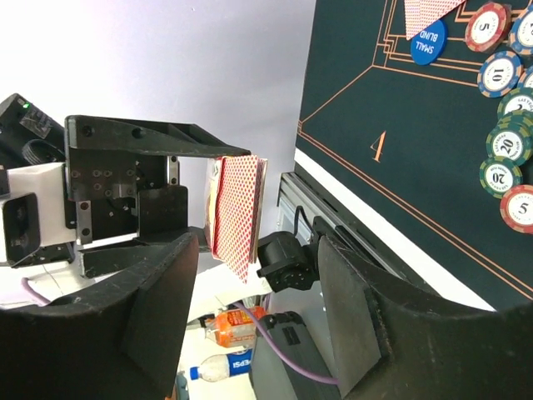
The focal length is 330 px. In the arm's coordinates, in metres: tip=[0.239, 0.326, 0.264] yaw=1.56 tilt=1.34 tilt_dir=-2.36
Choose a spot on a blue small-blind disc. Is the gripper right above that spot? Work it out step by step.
Blue small-blind disc: pixel (428, 45)
Going straight down, the gripper lands: right of the image
Error right in the image ≈ -0.167 m
Error up in the image ≈ 0.165 m
Image right, in the arm's axes = (cos(yaw), sin(yaw)) = (cos(1.56), sin(1.56)) = (0.011, 1.000)
Image up, in the arm's axes = (-sin(yaw), cos(yaw)) = (-1.000, 0.011)
Move = error right × image right + error up × image up = -0.167 × (0.011, 1.000) + 0.165 × (-1.000, 0.011) = (-0.167, -0.165) m
New position = tip + move = (0.239, 0.326) + (-0.167, -0.165) = (0.072, 0.161) m
Distance to move = √((-0.167)² + (-0.165)²) = 0.235 m
Lined up (within 0.02 m)? 0.235 ≥ 0.02, so no
